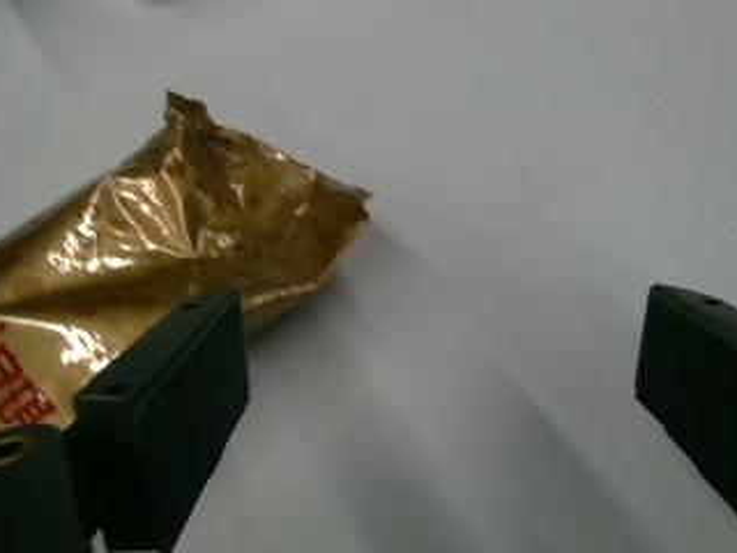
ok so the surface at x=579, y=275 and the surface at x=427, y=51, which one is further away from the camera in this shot The surface at x=427, y=51
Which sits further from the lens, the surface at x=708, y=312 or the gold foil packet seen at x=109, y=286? The gold foil packet seen at x=109, y=286
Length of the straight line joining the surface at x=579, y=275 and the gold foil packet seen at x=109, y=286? 5.2 in
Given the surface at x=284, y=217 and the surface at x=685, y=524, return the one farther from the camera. The surface at x=284, y=217
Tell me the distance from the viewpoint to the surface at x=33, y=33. 10.1 in
